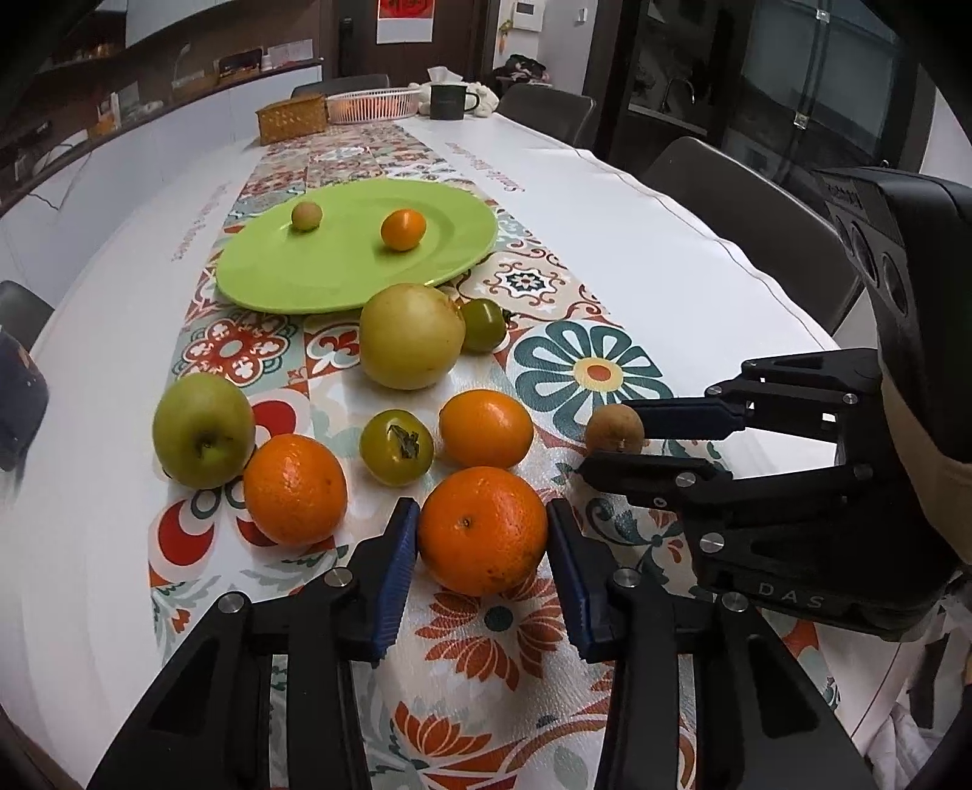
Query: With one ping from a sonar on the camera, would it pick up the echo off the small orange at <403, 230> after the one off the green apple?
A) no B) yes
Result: B
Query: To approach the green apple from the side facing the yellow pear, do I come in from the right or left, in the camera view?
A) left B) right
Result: B
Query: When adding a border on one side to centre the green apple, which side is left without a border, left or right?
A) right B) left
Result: A
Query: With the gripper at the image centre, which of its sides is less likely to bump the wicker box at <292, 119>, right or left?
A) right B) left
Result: A
